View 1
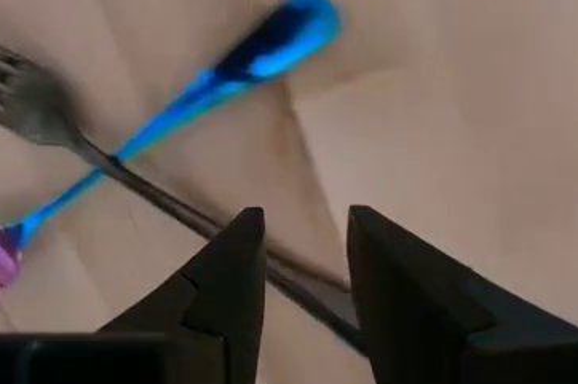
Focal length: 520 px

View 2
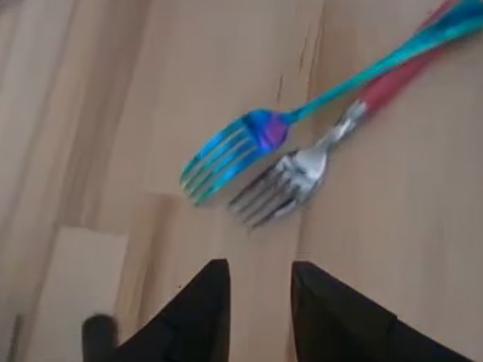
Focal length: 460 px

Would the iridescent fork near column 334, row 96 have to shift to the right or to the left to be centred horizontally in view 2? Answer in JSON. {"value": "left"}
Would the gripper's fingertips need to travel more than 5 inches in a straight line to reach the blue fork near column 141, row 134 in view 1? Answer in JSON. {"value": false}
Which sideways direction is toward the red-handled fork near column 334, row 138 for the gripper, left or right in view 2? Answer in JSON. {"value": "right"}
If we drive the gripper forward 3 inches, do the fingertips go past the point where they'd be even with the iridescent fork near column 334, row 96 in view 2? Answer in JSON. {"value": false}
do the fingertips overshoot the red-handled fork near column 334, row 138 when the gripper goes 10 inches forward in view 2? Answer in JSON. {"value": true}
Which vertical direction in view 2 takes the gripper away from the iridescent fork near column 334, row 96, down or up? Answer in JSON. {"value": "down"}
